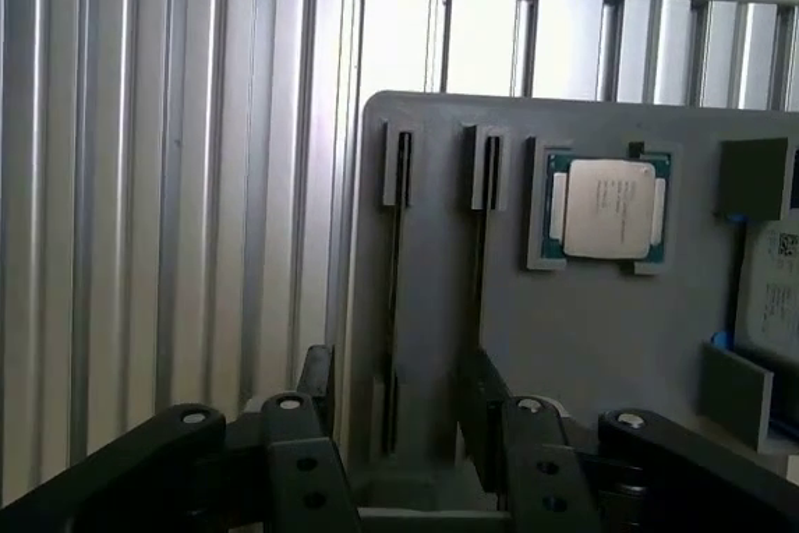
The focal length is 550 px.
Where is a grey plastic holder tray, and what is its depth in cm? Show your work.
Pixel: (596, 336)
Opposite edges: (354, 278), (730, 299)
Size in pixels = √((730 - 354)² + (299 - 278)²) = 377 px
Actual size ≈ 17.3 cm
Depth = focal length × actual size / size in pixels = 550 × 17.3 / 377 = 25.2 cm
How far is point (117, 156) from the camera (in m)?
0.25
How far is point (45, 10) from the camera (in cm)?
25.0
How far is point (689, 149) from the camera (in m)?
0.24
